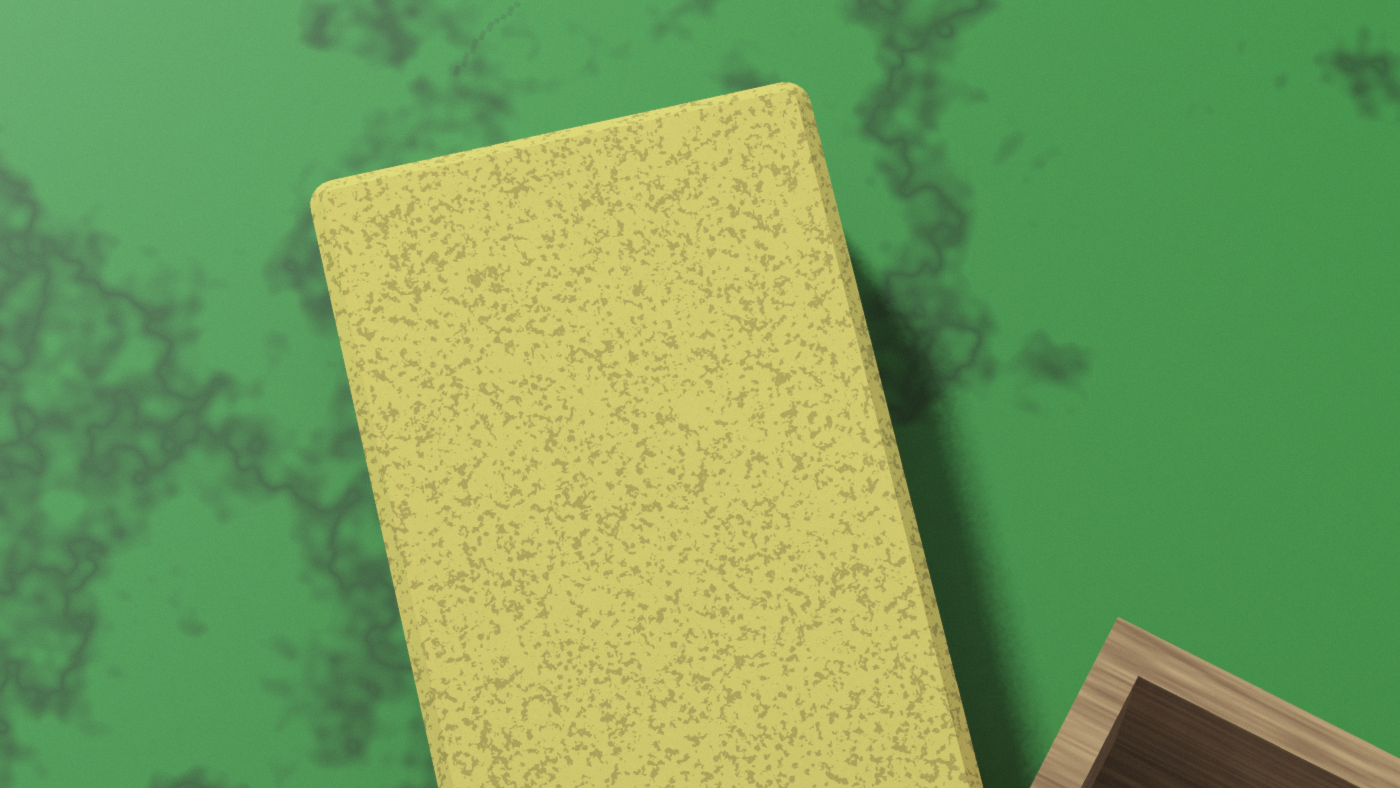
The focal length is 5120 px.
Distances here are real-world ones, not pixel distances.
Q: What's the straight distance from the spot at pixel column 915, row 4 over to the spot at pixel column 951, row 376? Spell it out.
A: six centimetres
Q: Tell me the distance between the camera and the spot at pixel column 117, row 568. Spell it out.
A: seventy-two centimetres
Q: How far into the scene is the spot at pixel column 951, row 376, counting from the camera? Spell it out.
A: seventy-three centimetres
